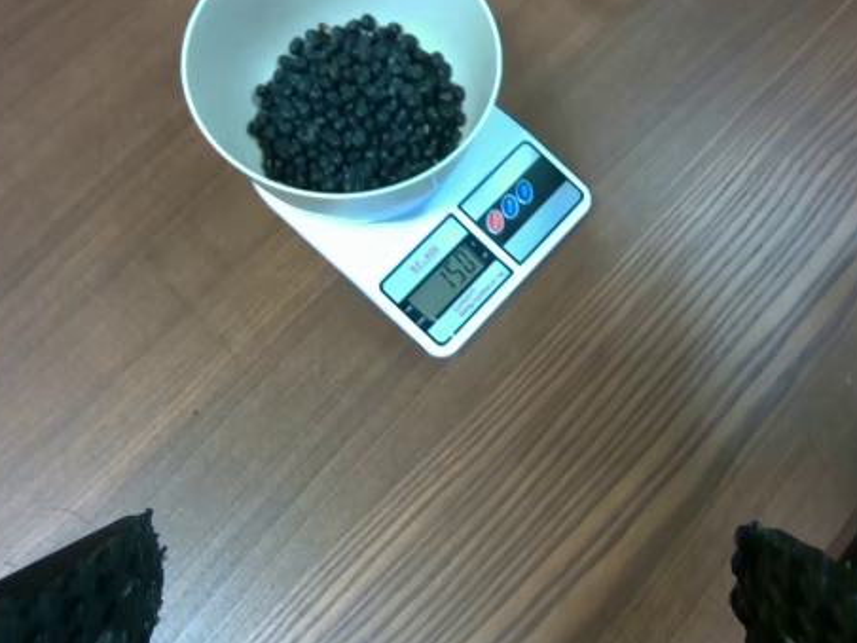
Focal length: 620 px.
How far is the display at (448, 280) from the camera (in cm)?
39.2
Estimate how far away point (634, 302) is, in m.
0.41
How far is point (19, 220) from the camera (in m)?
0.40
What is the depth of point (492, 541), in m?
0.37
